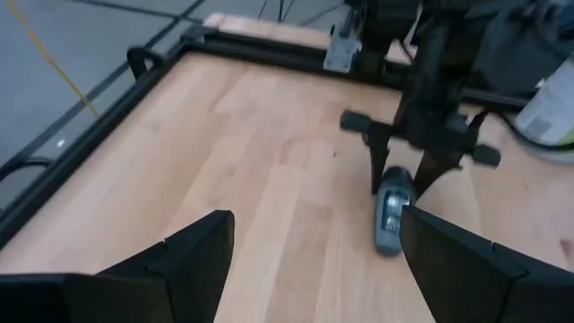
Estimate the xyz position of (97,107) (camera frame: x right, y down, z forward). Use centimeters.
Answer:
(-115.5, -34.4, 173.1)

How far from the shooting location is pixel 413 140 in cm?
29.8

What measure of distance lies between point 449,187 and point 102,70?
2266 mm

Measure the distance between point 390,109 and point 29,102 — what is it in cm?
213.0

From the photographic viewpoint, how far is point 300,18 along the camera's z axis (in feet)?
8.365

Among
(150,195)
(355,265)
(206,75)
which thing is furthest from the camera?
(206,75)

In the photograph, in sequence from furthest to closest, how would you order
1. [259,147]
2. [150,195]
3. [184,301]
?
[259,147] > [150,195] > [184,301]

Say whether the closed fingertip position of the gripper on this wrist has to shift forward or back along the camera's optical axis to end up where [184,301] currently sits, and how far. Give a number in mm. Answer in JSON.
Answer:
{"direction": "back", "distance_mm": 43}

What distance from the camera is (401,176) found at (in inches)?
14.08

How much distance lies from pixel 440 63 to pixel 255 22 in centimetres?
51.0

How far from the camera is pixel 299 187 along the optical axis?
0.393 metres

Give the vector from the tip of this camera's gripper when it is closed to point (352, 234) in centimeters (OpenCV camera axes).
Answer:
(6.6, 6.6, 24.2)

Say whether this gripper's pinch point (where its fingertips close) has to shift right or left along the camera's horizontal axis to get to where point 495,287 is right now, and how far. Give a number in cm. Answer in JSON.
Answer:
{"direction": "right", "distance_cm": 3.4}

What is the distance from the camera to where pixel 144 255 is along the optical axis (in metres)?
0.067

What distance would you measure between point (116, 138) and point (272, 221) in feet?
0.896

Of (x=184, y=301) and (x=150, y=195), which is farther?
(x=150, y=195)

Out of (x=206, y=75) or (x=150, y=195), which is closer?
(x=150, y=195)

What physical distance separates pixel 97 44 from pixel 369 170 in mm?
2518

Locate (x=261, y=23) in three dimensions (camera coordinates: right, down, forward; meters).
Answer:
(-0.065, -0.327, 0.674)

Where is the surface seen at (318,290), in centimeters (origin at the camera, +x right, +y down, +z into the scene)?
(3.1, 13.4, 30.9)

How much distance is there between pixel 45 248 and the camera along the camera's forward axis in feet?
1.061

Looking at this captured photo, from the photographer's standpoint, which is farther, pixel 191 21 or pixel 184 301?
pixel 191 21

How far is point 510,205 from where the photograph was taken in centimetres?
38.9

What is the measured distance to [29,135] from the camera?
1.552m

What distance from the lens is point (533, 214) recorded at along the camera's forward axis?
0.381m

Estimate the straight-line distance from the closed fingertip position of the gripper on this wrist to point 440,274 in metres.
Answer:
0.045

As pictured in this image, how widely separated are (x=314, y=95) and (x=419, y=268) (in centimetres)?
45.7
